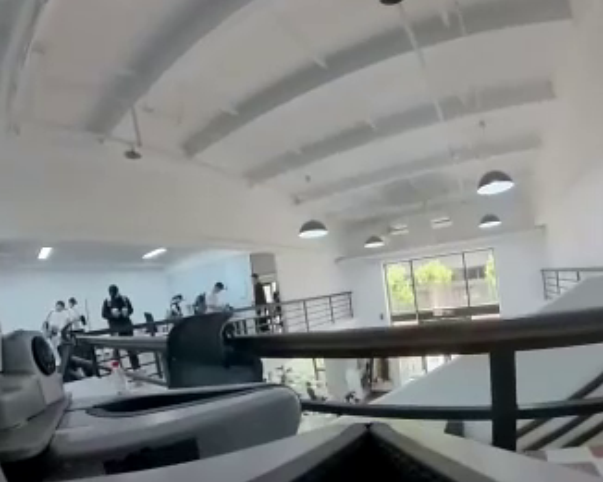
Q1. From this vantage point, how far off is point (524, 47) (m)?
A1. About 2.331 m

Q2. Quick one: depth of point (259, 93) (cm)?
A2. About 363.2 cm

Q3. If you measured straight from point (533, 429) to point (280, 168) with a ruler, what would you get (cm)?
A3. About 517.3 cm

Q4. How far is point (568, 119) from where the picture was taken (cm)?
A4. About 254.5 cm

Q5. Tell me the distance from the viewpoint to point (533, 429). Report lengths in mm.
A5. About 1246 mm

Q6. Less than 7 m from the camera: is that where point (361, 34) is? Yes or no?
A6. Yes

